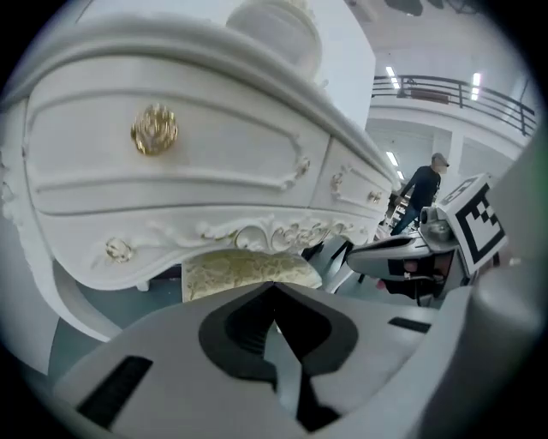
Is the cushion at column 245, row 273 at less than 200 mm from the camera? No
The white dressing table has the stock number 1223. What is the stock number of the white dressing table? 1223
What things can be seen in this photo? A white dressing table with drawers, a patterned cream seat, a person in a cap, robotic equipment with a marker, a railing and ceiling lights.
Please determine how far apart the spot at pixel column 344, row 233 and the cushion at column 245, row 273 are. Answer in a sentence. It's about 262 mm.
Find the distance between the spot at pixel column 344, row 233 and the camera. Answer in a sentence. The spot at pixel column 344, row 233 sits about 299 mm away.
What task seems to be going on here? A gripper seems to be positioned in front of a dressing table, perhaps to open a drawer.
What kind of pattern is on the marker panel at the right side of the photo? Black and white blocky squares
